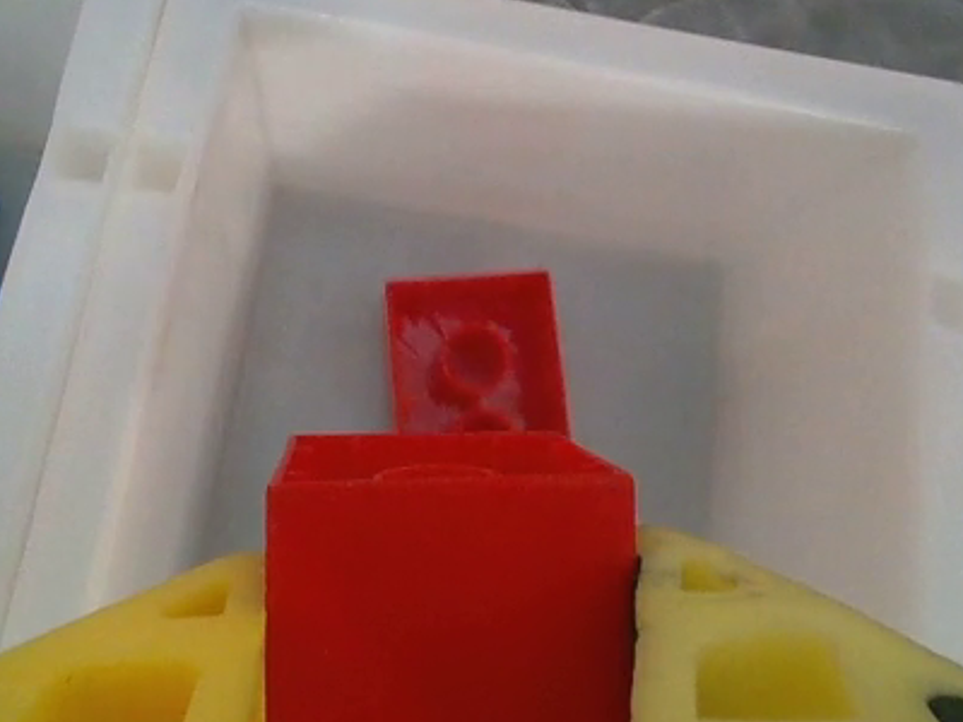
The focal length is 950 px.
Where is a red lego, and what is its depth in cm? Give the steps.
Position in the image: (451, 573)
Edge pixels: (266, 626), (631, 626)
Apparent size = 631 - 266 = 365 px
Real size: about 2.9 cm
Depth = focal length * real size / apparent size = 950 * 2.9 / 365 = 7.5 cm
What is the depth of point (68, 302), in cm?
11.9
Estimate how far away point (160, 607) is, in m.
0.077
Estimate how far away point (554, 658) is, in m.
0.077
